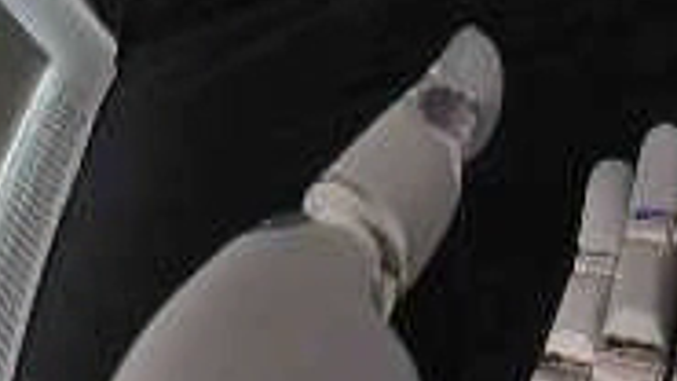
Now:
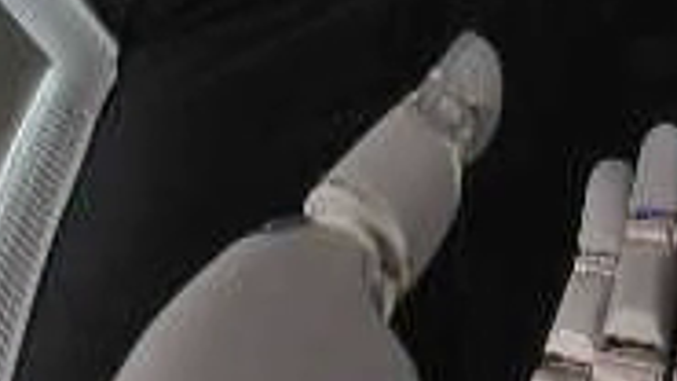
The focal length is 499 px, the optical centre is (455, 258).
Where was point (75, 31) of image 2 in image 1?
[75, 30]
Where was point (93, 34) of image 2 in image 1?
[93, 32]
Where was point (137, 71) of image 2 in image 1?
[136, 68]
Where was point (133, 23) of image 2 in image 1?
[132, 21]
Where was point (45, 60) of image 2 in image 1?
[44, 58]
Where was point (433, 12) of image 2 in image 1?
[432, 7]
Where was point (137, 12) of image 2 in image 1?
[135, 10]
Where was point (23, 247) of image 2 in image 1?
[24, 246]
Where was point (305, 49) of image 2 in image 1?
[304, 45]
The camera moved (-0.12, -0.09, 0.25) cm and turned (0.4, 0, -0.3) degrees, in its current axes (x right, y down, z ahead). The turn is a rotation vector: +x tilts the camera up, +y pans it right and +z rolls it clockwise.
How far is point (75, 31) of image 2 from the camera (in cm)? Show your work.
Same point in image 1: (75, 30)
Lens distortion: too large to triangulate
Estimated depth ≈ 151.4 cm
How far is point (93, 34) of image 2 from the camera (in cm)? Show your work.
Same point in image 1: (93, 32)
Lens distortion: too large to triangulate
Estimated depth ≈ 155.7 cm
